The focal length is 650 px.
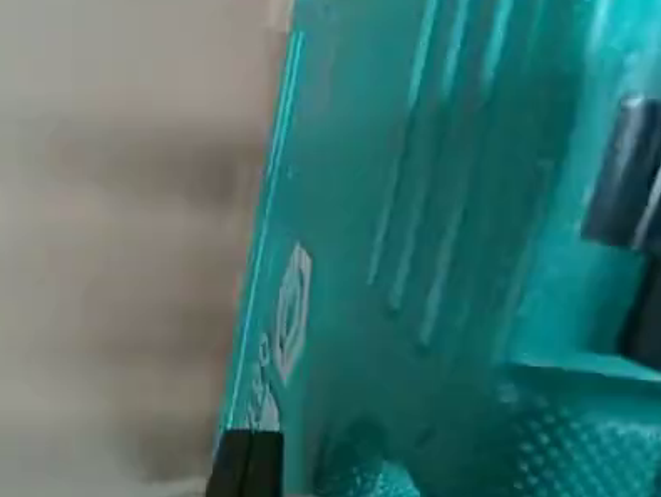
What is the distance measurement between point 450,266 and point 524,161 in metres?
0.03

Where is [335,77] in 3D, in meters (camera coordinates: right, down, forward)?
(0.001, -0.050, 0.190)

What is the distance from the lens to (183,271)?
1.102ft

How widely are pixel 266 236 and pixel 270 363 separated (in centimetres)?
13.4

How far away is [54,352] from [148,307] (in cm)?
5.1

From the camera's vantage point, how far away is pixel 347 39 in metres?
0.18

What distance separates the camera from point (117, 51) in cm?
29.1

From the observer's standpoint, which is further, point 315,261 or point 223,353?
point 223,353

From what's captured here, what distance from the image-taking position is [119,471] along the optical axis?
0.35 meters

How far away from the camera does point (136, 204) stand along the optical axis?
0.31 metres

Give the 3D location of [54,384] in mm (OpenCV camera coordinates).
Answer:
(-140, 69, 318)

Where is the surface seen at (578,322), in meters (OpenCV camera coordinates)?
(0.043, 0.013, 0.117)

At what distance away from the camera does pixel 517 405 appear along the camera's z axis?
116 mm

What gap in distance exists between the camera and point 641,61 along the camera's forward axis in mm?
107

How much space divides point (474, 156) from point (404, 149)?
0.84 inches

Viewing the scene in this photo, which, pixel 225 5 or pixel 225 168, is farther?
pixel 225 168

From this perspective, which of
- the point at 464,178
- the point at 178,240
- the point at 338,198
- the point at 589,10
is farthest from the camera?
the point at 178,240

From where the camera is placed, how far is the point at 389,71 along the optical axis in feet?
0.50

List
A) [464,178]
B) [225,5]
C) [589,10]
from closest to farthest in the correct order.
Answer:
[589,10] → [464,178] → [225,5]

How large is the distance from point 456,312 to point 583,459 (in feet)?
0.13

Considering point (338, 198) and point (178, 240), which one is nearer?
point (338, 198)

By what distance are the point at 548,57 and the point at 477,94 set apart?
2.3 centimetres

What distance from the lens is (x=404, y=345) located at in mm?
152
